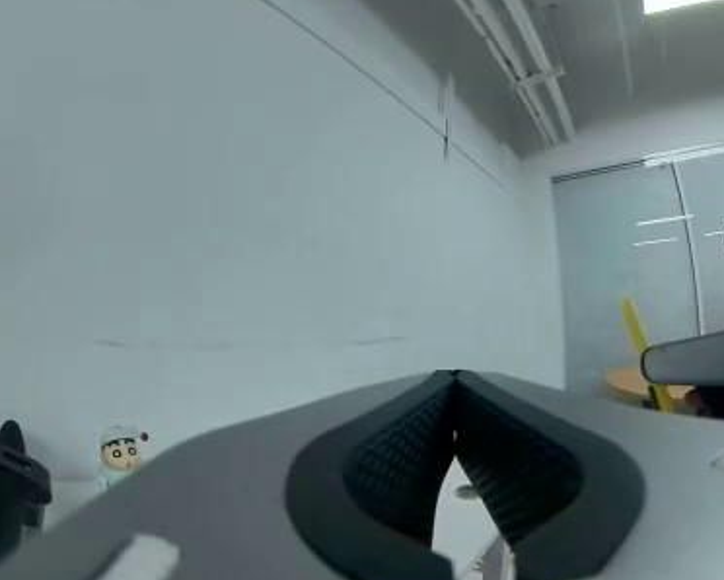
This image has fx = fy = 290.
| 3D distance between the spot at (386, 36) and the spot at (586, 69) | 2.3 m |
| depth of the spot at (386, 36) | 1.2 m |
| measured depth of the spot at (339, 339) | 1.0 m |
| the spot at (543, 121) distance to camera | 1.8 m |
